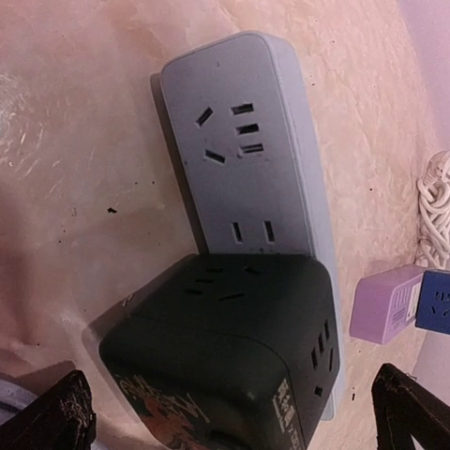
Distance from the claw tips to the grey power strip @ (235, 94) is estimated at 8.8 cm.
Measured from the fingertips, the blue cube is 27.4 cm away.
